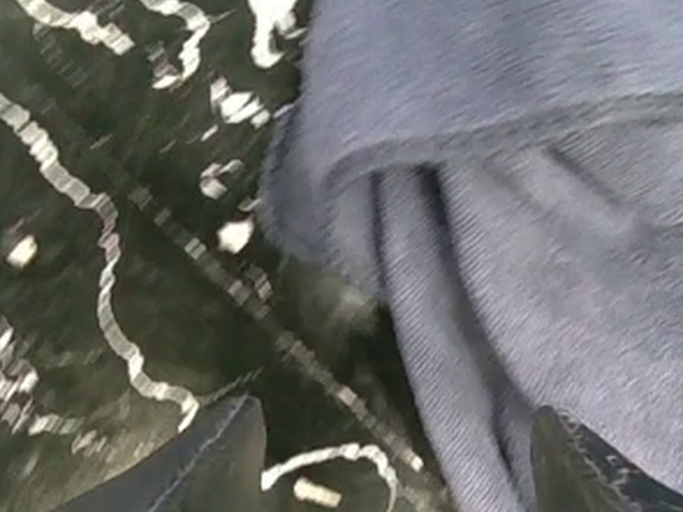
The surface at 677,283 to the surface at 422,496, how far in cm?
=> Roughly 8.0 cm
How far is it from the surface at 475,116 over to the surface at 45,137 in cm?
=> Roughly 10.6 cm
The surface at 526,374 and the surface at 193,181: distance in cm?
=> Roughly 8.9 cm
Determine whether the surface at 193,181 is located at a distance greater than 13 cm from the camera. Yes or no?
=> Yes
